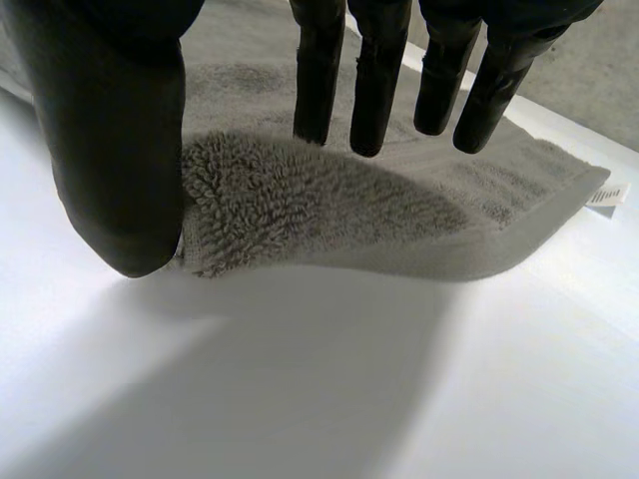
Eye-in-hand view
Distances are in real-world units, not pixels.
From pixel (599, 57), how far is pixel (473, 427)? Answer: approx. 60.3 centimeters
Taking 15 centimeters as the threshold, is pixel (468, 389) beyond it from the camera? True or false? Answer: true
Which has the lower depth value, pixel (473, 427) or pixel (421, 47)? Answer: pixel (473, 427)
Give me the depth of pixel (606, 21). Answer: approx. 55.0 centimeters
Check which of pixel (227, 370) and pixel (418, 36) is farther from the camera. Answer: pixel (418, 36)
